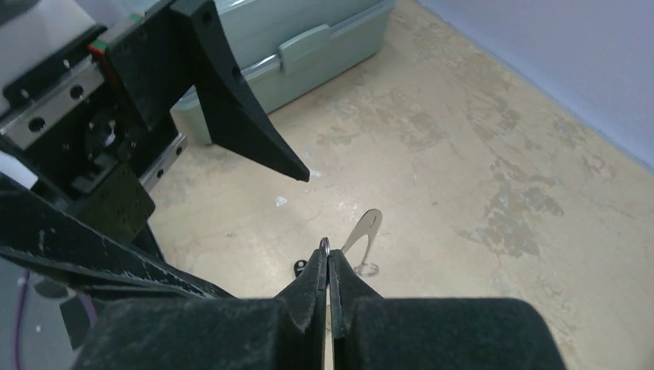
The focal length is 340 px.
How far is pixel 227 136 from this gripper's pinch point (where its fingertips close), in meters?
0.113

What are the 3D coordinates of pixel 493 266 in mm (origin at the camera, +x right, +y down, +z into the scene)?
(223, 107, 463)

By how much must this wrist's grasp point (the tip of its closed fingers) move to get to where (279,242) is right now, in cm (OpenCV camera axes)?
(-7.4, 4.9, 32.8)

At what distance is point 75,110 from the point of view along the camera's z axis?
0.145 m

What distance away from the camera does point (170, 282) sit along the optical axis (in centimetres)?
15.5

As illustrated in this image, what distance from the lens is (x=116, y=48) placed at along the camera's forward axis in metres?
0.142

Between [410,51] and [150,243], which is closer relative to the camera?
[150,243]

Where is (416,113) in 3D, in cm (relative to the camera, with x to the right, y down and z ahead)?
(14.9, -13.6, 60.2)

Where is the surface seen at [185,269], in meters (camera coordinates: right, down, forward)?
(-0.202, 0.109, 0.455)

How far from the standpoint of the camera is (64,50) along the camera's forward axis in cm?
13.7

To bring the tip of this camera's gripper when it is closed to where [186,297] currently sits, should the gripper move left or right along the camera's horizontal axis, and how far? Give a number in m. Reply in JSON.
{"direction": "left", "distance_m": 0.069}

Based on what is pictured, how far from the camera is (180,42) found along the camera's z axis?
0.170 m

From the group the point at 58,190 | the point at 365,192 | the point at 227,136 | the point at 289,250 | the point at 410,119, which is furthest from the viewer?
the point at 410,119

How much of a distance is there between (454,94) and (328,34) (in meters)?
0.268

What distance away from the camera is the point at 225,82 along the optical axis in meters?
0.182

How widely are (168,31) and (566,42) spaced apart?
672 mm

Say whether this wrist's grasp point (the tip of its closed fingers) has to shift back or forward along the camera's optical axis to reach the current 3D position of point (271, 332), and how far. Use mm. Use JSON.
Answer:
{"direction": "back", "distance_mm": 114}

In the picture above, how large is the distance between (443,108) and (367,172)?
0.665ft

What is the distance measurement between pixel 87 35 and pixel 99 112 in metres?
0.034

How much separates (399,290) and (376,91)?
36.6cm

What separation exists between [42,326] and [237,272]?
0.795ft

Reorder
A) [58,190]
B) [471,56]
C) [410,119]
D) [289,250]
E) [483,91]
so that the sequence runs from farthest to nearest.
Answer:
[471,56]
[483,91]
[410,119]
[289,250]
[58,190]

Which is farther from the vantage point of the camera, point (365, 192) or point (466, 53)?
point (466, 53)

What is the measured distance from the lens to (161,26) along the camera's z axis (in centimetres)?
15.9

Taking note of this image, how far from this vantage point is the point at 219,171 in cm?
53.4

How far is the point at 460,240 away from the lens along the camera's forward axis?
0.481 metres

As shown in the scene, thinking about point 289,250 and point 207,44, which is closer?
point 207,44
